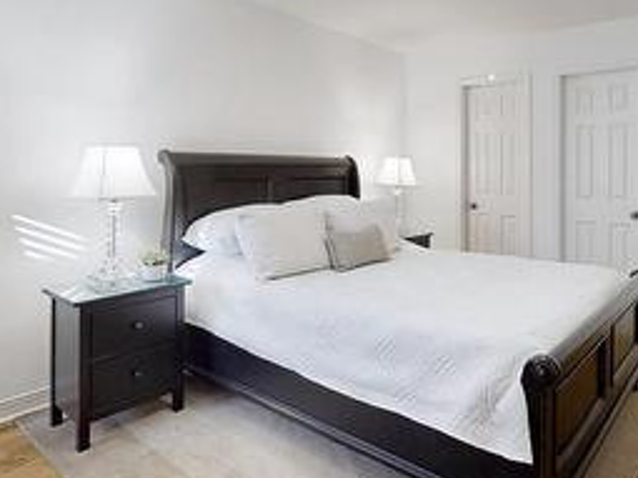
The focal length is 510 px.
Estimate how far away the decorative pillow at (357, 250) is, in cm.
303.6
